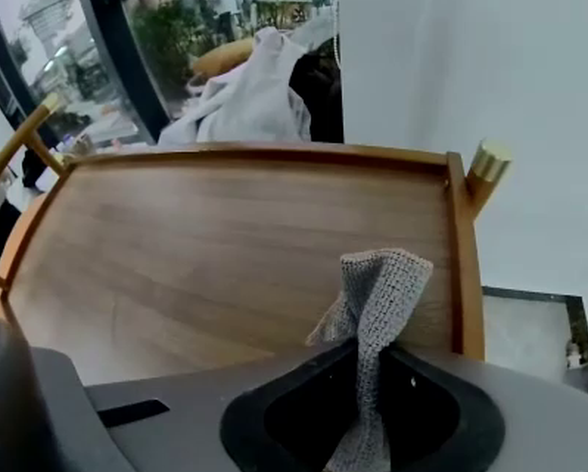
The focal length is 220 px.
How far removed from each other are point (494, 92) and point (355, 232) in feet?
0.894

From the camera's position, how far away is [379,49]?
20.6cm

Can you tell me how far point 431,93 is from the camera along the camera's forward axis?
0.721 feet

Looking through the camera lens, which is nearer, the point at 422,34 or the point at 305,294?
the point at 305,294

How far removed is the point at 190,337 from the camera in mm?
140

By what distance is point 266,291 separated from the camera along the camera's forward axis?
0.458 ft

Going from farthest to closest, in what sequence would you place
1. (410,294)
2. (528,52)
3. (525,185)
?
1. (525,185)
2. (528,52)
3. (410,294)

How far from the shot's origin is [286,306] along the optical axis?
13.1cm

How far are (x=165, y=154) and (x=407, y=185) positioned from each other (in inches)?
10.15

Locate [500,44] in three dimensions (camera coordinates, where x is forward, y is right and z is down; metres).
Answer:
(0.129, 0.210, -0.225)

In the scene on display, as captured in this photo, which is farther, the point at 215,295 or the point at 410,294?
the point at 215,295

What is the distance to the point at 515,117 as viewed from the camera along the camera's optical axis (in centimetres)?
17.8

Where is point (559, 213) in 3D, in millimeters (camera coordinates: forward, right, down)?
(230, 500, -45)

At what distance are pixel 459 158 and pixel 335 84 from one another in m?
0.448

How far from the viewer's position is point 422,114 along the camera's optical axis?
0.247 meters

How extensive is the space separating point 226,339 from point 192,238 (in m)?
0.086

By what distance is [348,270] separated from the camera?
0.347ft

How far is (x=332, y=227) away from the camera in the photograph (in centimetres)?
14.7

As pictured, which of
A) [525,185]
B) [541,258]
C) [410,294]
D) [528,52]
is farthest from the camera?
[541,258]

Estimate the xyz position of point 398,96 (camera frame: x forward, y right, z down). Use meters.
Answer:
(0.243, 0.128, -0.189)

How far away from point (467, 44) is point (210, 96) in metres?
0.675

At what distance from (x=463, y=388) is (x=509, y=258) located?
1.966ft

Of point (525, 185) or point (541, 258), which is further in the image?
point (541, 258)
